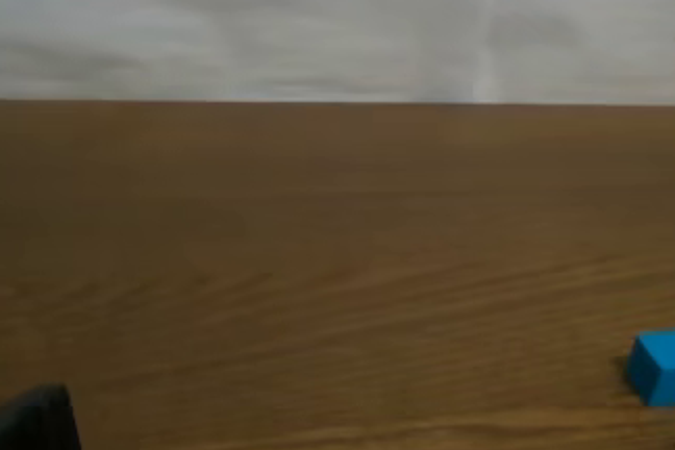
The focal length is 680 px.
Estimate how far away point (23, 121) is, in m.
0.555
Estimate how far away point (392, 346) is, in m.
0.368
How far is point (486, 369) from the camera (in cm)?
35.9
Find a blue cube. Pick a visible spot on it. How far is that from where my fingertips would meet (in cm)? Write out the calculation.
Where the fingertips would meet: at (393, 432), depth ≈ 9.6 cm
Blue cube: at (667, 365), depth ≈ 34.0 cm
Ahead = object depth - fingertip depth = 34.0 - 9.6 = 24.4 cm
Right of the fingertips ≈ 13.9 cm
Down from the fingertips ≈ 5.7 cm
Distance = √(ahead² + right² + down²) = √(24.4² + 13.9² + 5.7²) = 28.7 cm
